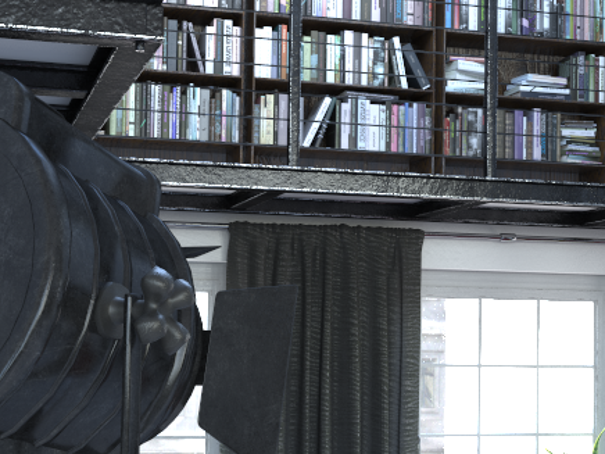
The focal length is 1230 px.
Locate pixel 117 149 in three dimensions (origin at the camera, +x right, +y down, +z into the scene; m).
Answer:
(-0.83, -0.35, 5.53)

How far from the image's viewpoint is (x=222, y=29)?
544cm

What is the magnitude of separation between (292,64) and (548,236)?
6.08 feet

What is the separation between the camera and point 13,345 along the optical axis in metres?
0.96

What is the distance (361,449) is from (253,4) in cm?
207

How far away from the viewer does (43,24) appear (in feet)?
7.72

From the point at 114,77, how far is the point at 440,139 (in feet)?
10.3

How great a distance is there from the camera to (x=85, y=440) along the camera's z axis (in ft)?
3.59

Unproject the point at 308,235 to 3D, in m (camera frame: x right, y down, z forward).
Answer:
(0.03, 0.04, 5.64)

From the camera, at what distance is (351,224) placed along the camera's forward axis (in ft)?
19.1

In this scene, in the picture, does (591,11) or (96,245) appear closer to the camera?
(96,245)

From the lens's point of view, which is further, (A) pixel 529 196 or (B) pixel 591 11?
(B) pixel 591 11

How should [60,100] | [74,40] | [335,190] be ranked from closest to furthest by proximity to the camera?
[74,40] → [60,100] → [335,190]

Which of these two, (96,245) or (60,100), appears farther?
(60,100)

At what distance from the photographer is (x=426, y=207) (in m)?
5.72

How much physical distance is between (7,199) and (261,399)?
39 cm

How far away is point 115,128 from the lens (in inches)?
208

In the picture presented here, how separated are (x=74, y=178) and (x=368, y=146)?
4.54 m

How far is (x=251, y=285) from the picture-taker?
5548 millimetres

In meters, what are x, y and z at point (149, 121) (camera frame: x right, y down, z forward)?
(-0.66, -0.45, 5.32)

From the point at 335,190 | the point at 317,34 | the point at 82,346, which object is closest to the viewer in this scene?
the point at 82,346

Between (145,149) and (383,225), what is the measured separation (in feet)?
3.89

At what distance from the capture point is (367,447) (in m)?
5.64
